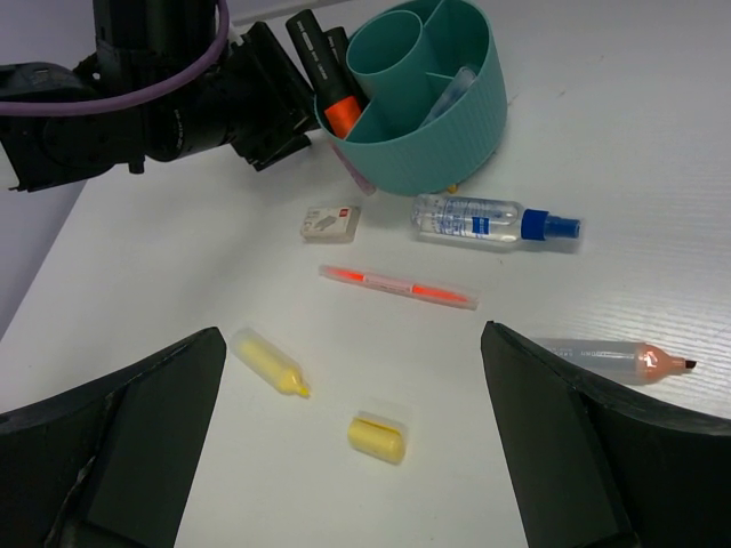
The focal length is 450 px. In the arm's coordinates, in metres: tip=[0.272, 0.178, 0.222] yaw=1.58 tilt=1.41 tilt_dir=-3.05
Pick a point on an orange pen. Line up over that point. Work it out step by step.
Orange pen: at (425, 291)
Where the gripper would land: (494, 435)
Offset right in the picture ≈ -0.037 m
Offset up in the picture ≈ 0.113 m
Picture right, in the arm's axes = (cos(yaw), sin(yaw)) = (cos(1.58), sin(1.58)) = (-0.009, 1.000)
Picture up, in the arm's axes = (-sin(yaw), cos(yaw)) = (-1.000, -0.009)
Move = offset right × picture right + offset up × picture up = -0.037 × (-0.009, 1.000) + 0.113 × (-1.000, -0.009) = (-0.113, -0.038) m
Goal = tip + move = (0.272, 0.178) + (-0.113, -0.038) = (0.159, 0.140) m
Length of the move = √((-0.113)² + (-0.038)²) = 0.119 m
Lined up before the move (within 0.02 m)? 0.119 ≥ 0.02, so no
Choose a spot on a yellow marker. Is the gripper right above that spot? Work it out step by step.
Yellow marker: at (252, 348)
Where the gripper would land: (494, 435)
Offset right in the picture ≈ -0.202 m
Offset up in the picture ≈ 0.090 m
Picture right, in the arm's axes = (cos(yaw), sin(yaw)) = (cos(1.58), sin(1.58)) = (-0.009, 1.000)
Picture up, in the arm's axes = (-sin(yaw), cos(yaw)) = (-1.000, -0.009)
Move = offset right × picture right + offset up × picture up = -0.202 × (-0.009, 1.000) + 0.090 × (-1.000, -0.009) = (-0.088, -0.203) m
Goal = tip + move = (0.272, 0.178) + (-0.088, -0.203) = (0.184, -0.025) m
Length of the move = √((-0.088)² + (-0.203)²) = 0.221 m
Lined up (within 0.02 m)? 0.221 ≥ 0.02, so no
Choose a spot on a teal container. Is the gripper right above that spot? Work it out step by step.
Teal container: at (463, 136)
Where the gripper would land: (494, 435)
Offset right in the picture ≈ 0.023 m (as if seen from straight overhead; perspective puts the point's pixel left of the landing spot)
Offset up in the picture ≈ 0.198 m
Picture right, in the arm's axes = (cos(yaw), sin(yaw)) = (cos(1.58), sin(1.58)) = (-0.009, 1.000)
Picture up, in the arm's axes = (-sin(yaw), cos(yaw)) = (-1.000, -0.009)
Move = offset right × picture right + offset up × picture up = 0.023 × (-0.009, 1.000) + 0.198 × (-1.000, -0.009) = (-0.198, 0.021) m
Goal = tip + move = (0.272, 0.178) + (-0.198, 0.021) = (0.074, 0.199) m
Length of the move = √((-0.198)² + 0.021²) = 0.199 m
Lined up (within 0.02 m)? 0.199 ≥ 0.02, so no
